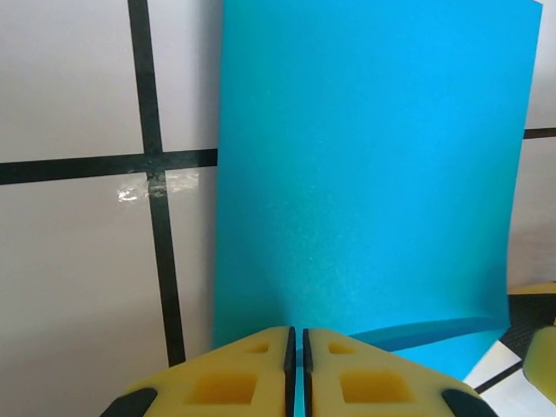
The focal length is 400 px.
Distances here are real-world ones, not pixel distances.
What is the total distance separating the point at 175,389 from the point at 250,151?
0.049 metres

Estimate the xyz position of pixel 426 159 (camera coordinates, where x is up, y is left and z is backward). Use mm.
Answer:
(14, -42, -111)

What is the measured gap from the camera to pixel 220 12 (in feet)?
0.296

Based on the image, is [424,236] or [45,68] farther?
[424,236]

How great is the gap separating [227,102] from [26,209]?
45 millimetres

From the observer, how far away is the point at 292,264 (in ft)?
0.313

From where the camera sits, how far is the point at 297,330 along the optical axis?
9.9 centimetres

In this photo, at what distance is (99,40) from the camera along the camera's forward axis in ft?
0.259

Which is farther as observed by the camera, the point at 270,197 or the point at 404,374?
the point at 270,197

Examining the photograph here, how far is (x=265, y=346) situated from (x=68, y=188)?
1.97 inches

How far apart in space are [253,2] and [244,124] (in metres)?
0.026

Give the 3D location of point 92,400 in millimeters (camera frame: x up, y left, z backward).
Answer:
(-40, 39, -86)

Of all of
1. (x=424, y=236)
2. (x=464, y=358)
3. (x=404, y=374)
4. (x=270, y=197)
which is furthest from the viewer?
(x=464, y=358)

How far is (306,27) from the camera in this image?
0.088 m

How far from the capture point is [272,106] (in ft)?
0.289

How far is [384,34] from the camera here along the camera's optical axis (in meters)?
0.098

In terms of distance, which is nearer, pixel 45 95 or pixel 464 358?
pixel 45 95

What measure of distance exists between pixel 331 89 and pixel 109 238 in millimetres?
59

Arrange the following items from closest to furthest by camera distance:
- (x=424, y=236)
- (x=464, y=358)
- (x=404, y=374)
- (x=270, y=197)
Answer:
(x=404, y=374) < (x=270, y=197) < (x=424, y=236) < (x=464, y=358)

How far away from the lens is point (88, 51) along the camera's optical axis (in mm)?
78

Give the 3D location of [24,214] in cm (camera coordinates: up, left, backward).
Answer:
(-0.1, 4.8, -7.6)

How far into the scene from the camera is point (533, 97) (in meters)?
0.156

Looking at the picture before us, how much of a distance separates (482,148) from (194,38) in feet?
0.305
